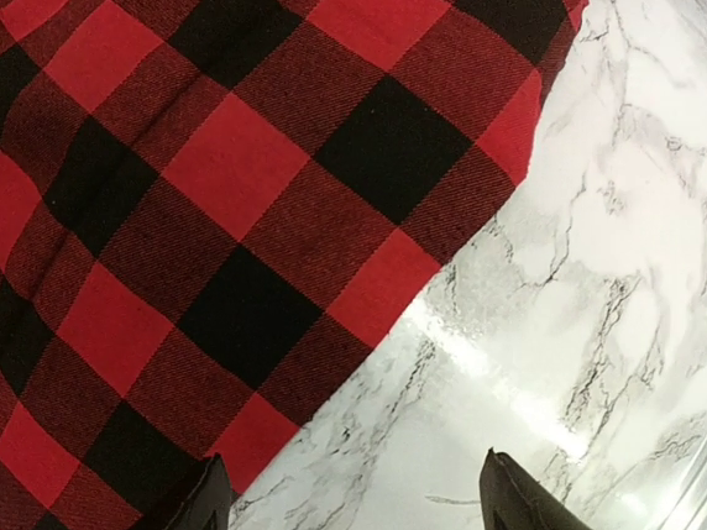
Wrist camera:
depth of pixel (429, 492) (cm) = 15.3
pixel (574, 83) depth value (cm) = 16.5
pixel (584, 377) camera range (cm) = 16.0
more distant: pixel (215, 498) or pixel (200, 303) = pixel (200, 303)
